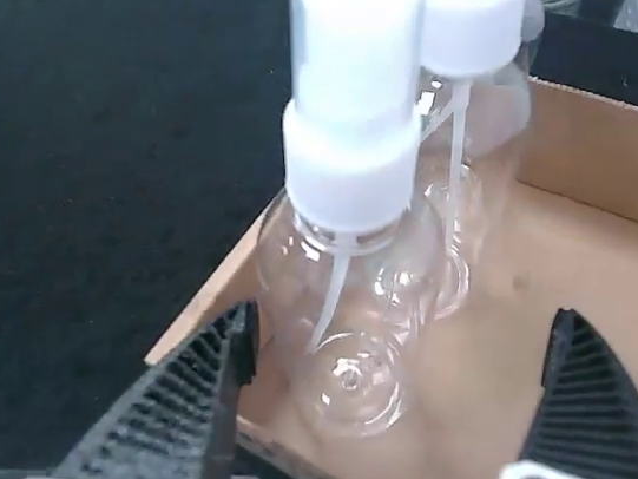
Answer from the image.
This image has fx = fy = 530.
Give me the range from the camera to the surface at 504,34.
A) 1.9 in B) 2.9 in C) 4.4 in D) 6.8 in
C) 4.4 in
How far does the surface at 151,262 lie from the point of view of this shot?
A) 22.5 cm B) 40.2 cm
A) 22.5 cm
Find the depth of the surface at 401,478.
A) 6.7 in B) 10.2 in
A) 6.7 in
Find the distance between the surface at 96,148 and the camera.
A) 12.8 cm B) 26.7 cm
B) 26.7 cm
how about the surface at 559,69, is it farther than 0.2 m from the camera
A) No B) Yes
B) Yes
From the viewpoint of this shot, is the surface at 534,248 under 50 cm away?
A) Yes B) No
A) Yes
